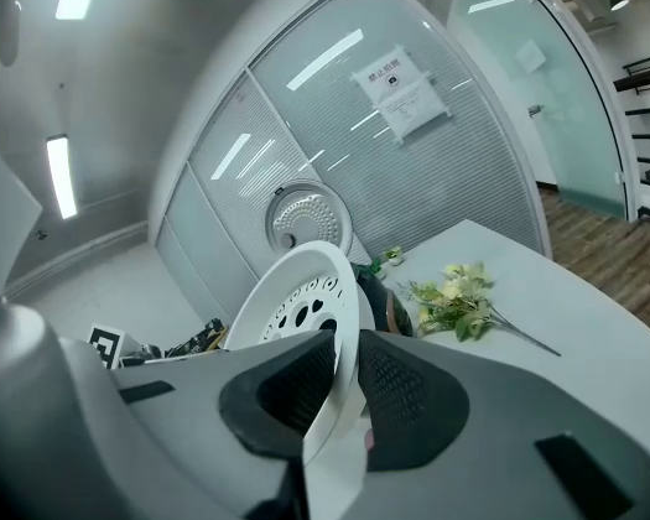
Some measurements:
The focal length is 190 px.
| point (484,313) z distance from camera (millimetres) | 271 |
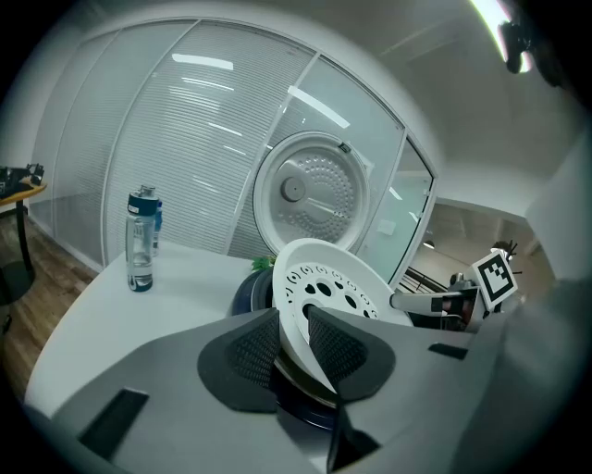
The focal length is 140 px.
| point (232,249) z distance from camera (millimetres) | 948 |
